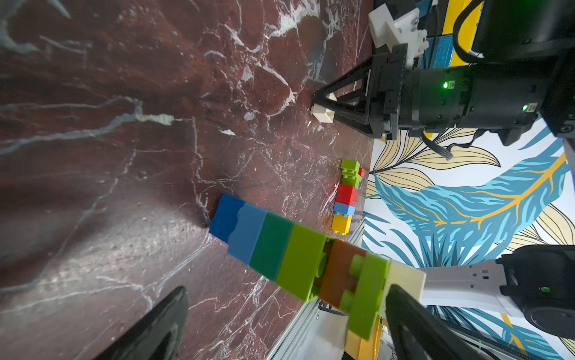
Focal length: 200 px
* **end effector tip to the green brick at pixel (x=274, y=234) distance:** 30 millimeters
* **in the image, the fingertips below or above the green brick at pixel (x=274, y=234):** below
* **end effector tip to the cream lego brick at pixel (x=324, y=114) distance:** 232 millimeters
